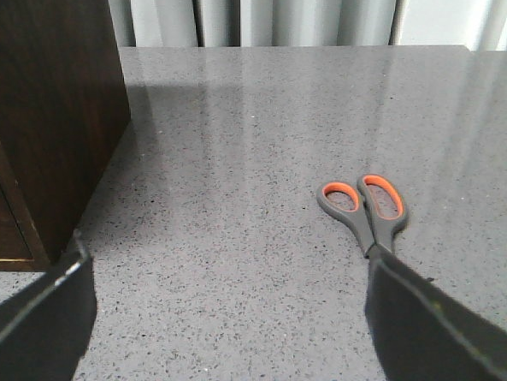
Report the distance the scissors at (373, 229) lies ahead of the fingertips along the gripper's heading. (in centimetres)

21.9 centimetres

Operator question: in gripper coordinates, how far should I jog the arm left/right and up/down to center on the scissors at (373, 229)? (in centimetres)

right: 12.0 centimetres, down: 10.6 centimetres

